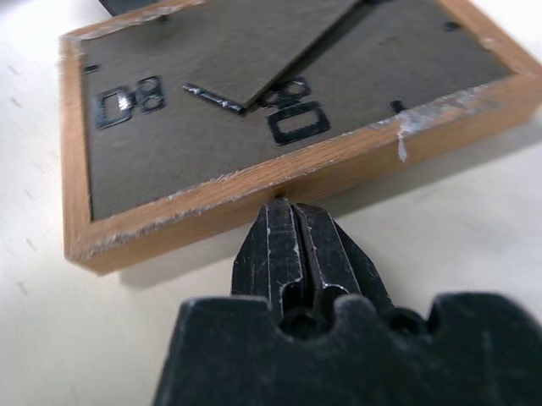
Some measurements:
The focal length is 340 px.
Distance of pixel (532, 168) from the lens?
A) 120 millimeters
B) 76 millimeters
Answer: A
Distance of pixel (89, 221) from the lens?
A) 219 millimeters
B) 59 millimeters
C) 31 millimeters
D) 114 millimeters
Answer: D
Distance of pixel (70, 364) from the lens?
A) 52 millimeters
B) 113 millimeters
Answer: B
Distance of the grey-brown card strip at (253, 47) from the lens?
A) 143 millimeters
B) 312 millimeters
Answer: A
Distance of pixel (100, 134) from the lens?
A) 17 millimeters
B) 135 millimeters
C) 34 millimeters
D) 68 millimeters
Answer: B
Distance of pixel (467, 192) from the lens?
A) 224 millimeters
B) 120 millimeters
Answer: B
